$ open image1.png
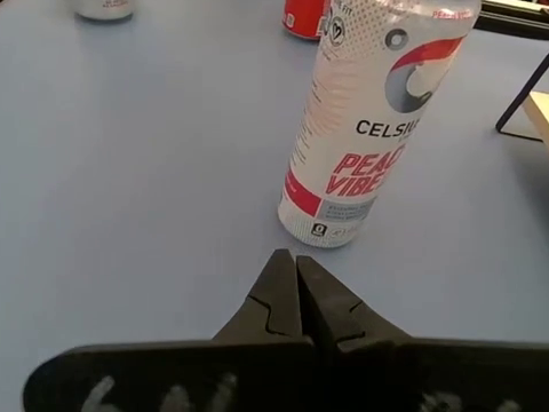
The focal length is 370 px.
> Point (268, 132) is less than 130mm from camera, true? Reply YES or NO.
NO
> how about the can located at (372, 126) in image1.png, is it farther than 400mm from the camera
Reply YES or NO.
NO
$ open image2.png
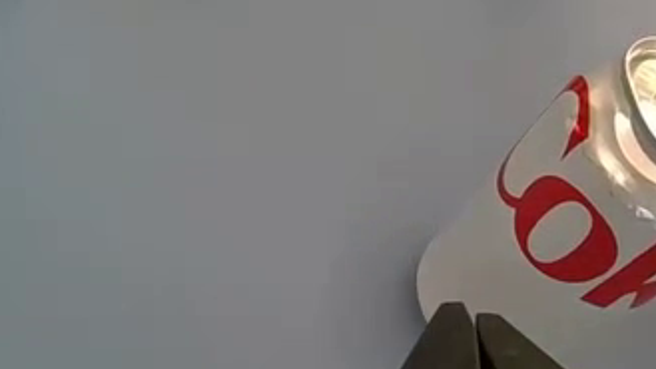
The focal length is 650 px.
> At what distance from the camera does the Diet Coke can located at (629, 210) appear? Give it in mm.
157mm
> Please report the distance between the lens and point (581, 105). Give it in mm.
167mm
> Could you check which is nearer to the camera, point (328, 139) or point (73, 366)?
point (73, 366)
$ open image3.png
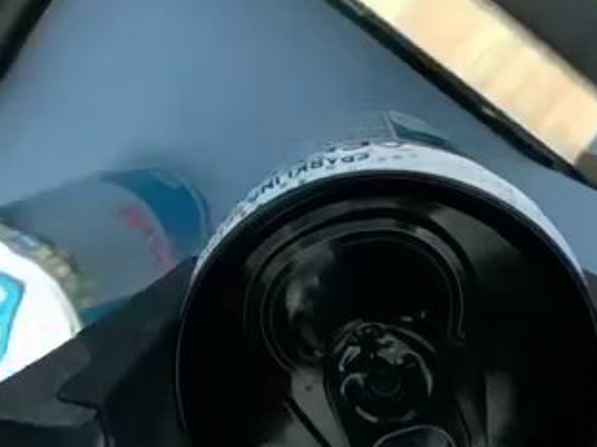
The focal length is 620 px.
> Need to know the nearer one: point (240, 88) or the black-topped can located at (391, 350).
the black-topped can located at (391, 350)
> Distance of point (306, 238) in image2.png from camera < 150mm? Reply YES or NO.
NO
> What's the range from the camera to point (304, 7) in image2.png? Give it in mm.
325mm
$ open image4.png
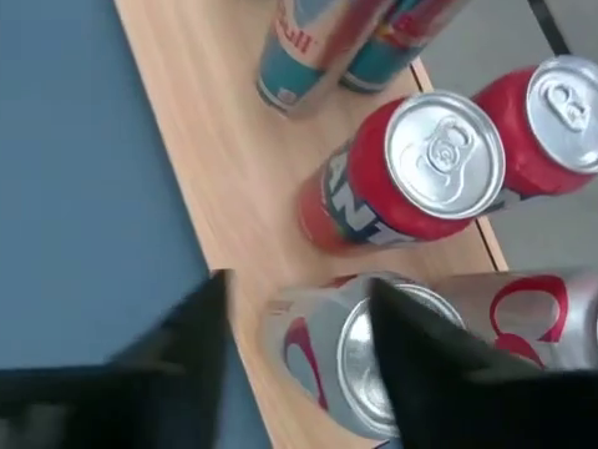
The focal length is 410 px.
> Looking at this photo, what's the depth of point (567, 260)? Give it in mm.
1398mm
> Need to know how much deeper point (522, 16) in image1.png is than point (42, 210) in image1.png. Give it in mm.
334mm
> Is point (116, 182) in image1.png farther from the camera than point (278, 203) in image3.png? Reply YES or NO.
YES
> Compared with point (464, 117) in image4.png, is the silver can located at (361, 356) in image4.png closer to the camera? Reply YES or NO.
YES
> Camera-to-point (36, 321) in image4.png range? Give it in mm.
257mm
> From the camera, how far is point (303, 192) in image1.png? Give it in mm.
205mm
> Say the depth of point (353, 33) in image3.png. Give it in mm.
252mm
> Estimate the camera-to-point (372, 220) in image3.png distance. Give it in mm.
79mm
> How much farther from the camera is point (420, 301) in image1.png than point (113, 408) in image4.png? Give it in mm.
192mm
